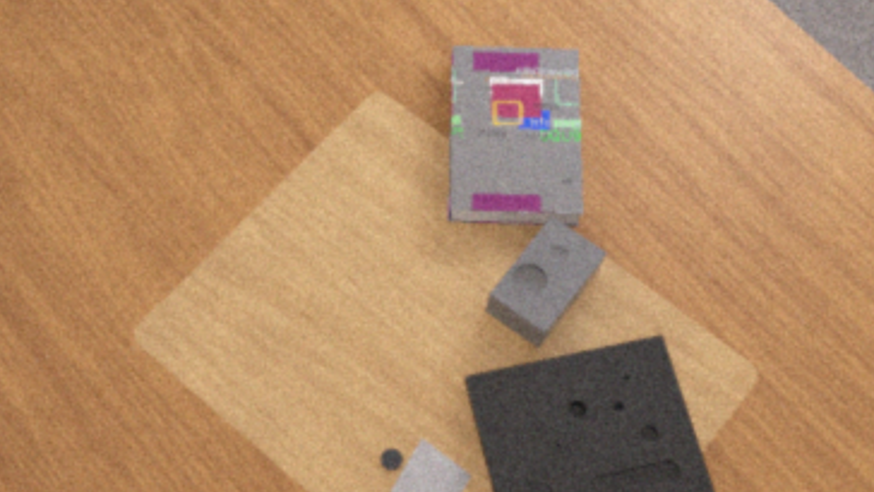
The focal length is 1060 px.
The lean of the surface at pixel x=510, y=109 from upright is 90°.
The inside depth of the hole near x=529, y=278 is 8 millimeters.
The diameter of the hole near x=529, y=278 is 30 millimeters.
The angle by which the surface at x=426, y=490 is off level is 30°.
